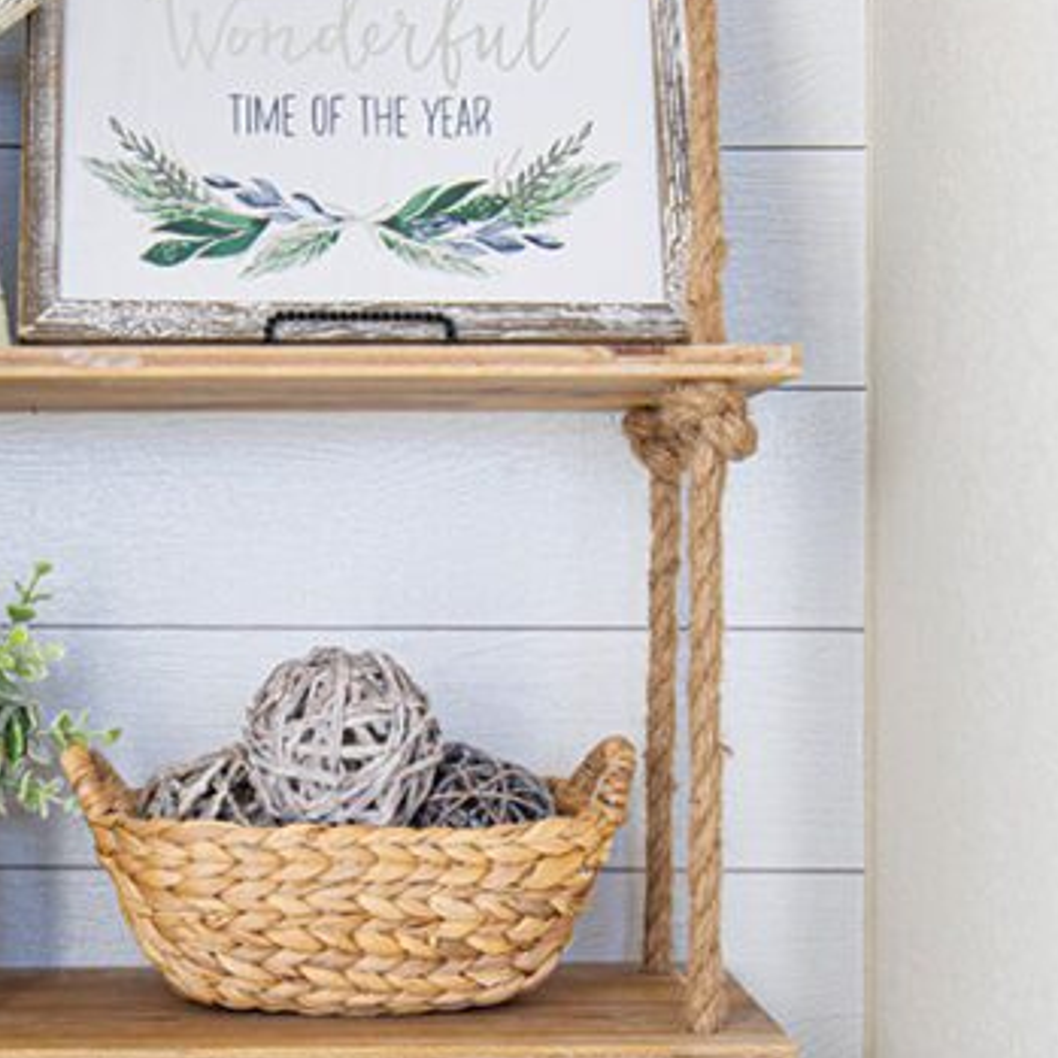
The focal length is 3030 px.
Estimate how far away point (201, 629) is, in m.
1.721
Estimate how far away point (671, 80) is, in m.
1.624
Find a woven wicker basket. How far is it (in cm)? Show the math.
Position in the image: (353, 898)
Endpoints: (122, 904), (589, 892)
Span in the image = √((589 - 122)² + (904 - 892)²) = 467 px
Actual span ≈ 23.2 cm
Depth = focal length · actual span / span in the image = 3030 · 23.2 / 467 = 150.5 cm
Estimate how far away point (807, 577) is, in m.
1.723
